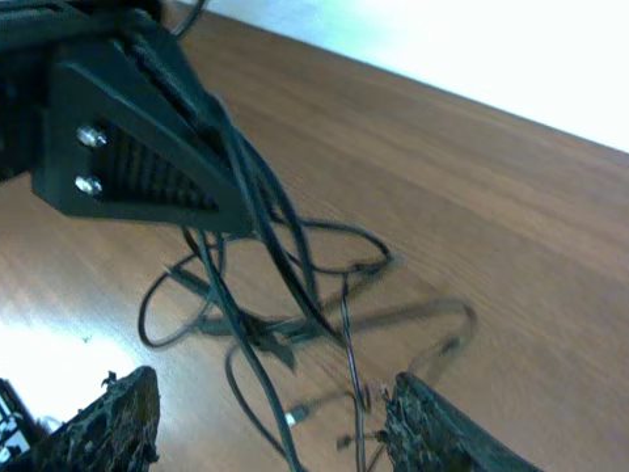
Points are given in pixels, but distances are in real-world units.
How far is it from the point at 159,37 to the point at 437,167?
483 mm

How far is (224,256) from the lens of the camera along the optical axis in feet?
1.983

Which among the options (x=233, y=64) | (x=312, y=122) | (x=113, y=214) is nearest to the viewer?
(x=113, y=214)

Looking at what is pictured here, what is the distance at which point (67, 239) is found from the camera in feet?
2.312

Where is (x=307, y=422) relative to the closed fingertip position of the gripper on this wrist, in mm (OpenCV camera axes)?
(-1, 180, 396)

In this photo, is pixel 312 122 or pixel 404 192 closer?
pixel 404 192

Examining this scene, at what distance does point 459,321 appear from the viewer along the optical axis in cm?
49.4

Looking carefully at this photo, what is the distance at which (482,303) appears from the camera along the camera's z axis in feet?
1.629

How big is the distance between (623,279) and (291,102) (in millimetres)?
500

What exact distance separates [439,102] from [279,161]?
245 millimetres

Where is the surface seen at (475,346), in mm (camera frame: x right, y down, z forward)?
(174, 121, 480)

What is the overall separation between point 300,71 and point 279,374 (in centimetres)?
49.0

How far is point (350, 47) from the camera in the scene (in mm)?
683

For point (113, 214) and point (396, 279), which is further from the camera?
point (396, 279)

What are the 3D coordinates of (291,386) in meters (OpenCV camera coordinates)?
(-0.028, 0.181, 0.511)

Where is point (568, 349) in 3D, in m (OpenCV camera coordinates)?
(0.259, 0.117, 0.458)

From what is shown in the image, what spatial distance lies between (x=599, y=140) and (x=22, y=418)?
0.856 metres

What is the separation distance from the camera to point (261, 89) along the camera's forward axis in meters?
0.724

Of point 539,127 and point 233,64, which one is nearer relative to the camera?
point 539,127

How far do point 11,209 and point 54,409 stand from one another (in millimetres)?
423

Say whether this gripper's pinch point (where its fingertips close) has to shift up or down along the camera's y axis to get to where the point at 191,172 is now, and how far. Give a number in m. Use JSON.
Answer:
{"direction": "up", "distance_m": 0.055}

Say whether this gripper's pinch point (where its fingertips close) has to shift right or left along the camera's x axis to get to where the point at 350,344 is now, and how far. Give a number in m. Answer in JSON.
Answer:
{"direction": "right", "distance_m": 0.050}

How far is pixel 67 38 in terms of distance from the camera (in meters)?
0.125

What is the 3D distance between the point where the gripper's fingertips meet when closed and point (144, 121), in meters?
0.089

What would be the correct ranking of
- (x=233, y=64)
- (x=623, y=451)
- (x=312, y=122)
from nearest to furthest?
(x=623, y=451), (x=312, y=122), (x=233, y=64)

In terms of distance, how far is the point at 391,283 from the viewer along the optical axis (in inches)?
20.94

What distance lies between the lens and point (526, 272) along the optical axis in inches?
19.61
